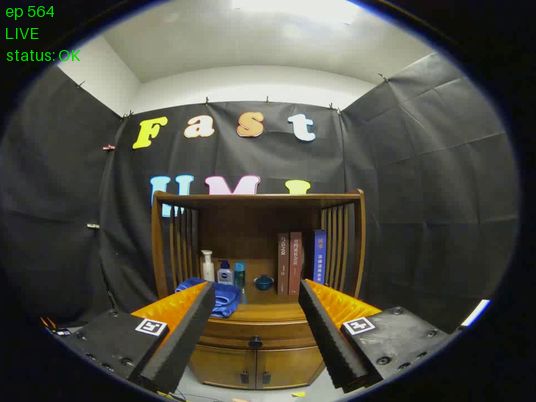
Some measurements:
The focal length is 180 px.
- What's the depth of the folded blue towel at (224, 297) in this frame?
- 17.0 in
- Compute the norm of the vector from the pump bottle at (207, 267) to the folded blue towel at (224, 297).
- 7.7 in
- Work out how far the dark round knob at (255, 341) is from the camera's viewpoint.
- 13.6 in
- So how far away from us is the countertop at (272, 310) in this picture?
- 17.7 in
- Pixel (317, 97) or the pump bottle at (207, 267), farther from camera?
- pixel (317, 97)
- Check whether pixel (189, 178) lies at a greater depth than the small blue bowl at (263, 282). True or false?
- true
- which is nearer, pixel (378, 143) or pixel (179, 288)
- pixel (179, 288)
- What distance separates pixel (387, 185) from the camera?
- 36.2 in
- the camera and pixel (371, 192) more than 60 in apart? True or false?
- false
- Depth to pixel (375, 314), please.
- 2.5 in
